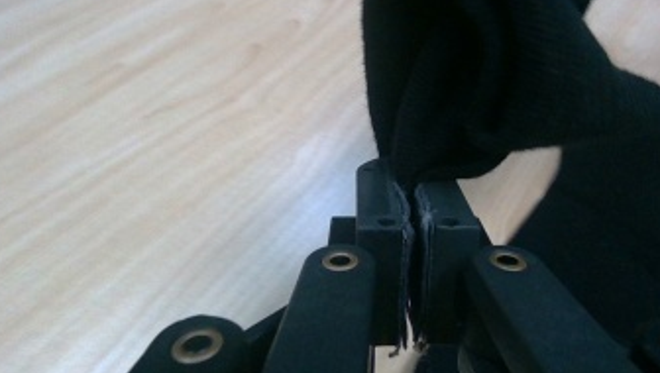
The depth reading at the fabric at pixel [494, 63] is 77mm.
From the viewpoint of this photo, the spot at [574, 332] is 56mm away.
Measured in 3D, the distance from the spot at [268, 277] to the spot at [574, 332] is 165mm.
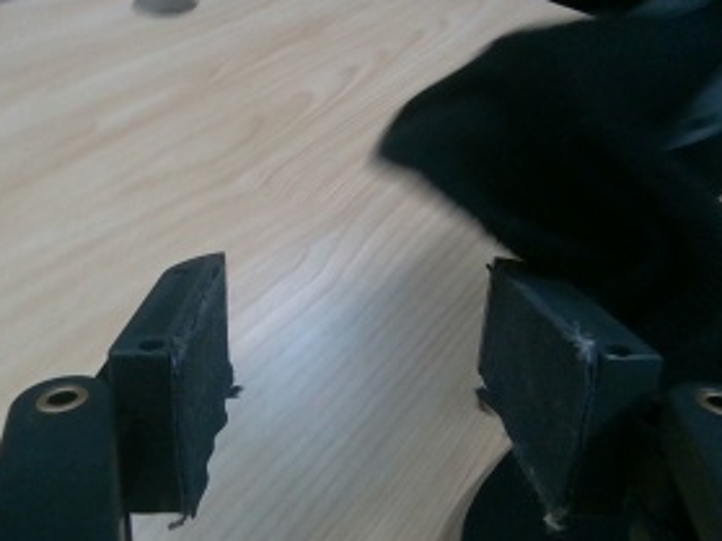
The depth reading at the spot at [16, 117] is 310mm.
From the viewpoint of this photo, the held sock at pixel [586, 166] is 101mm away.
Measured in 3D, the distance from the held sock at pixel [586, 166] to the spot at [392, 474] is 131mm.
